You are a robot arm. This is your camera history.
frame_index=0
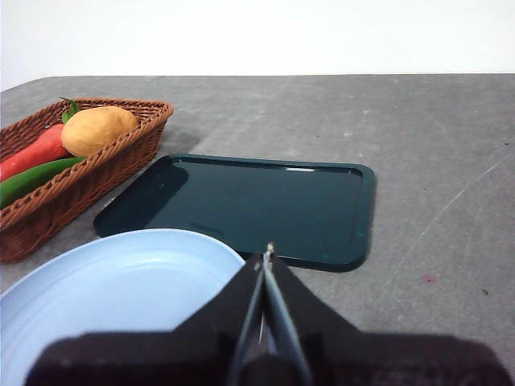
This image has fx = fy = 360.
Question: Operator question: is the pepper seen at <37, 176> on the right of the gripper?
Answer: no

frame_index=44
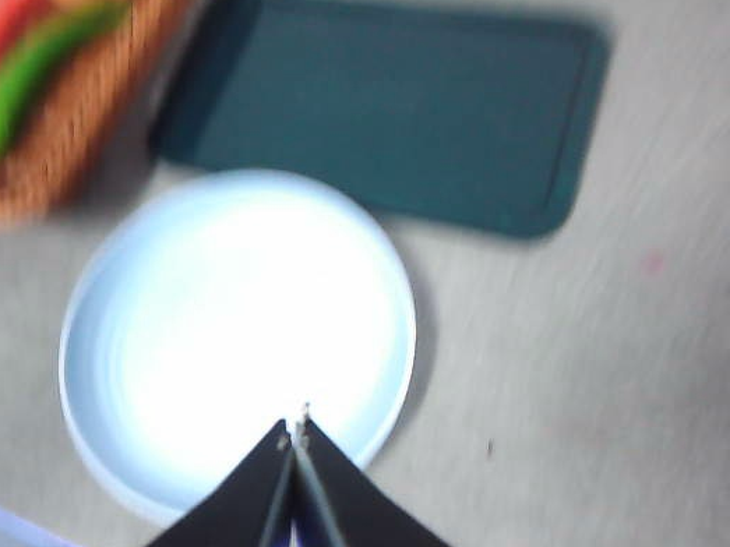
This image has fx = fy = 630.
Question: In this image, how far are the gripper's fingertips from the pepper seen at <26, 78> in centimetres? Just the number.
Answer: 37.5

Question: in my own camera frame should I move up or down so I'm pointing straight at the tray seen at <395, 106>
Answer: up

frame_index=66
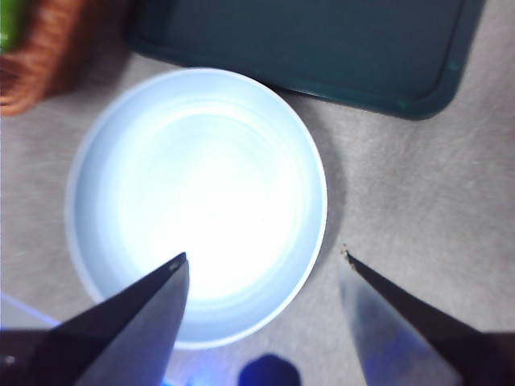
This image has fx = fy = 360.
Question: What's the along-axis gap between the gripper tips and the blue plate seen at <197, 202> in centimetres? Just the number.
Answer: 14.4

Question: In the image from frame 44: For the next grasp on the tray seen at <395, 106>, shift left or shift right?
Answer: right

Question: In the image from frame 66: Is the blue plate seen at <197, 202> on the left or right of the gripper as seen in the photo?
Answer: left

